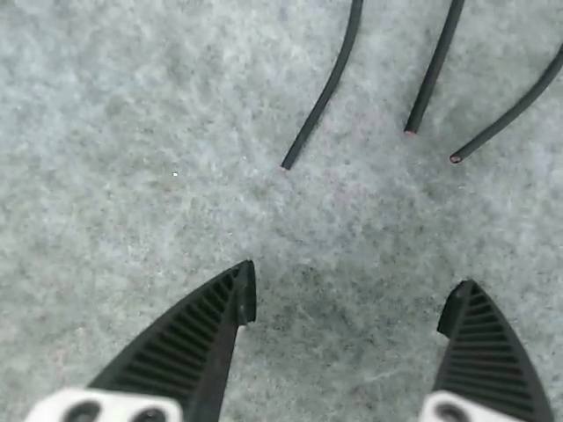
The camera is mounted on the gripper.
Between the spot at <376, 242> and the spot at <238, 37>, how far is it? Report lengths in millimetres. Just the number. 84
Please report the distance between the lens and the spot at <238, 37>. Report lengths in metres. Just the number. 0.131
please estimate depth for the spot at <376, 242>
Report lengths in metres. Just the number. 0.141
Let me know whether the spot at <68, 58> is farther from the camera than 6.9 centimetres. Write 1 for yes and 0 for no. 1
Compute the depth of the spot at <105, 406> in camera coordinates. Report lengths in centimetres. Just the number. 7.1
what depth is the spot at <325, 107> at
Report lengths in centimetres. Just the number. 13.7
